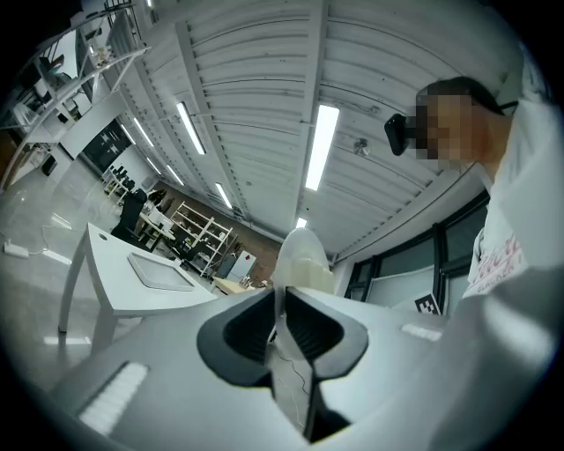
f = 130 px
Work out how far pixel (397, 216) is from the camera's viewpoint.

about 5.5 feet

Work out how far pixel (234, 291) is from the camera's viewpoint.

about 4.4 feet

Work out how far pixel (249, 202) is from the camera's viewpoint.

about 12.5 feet

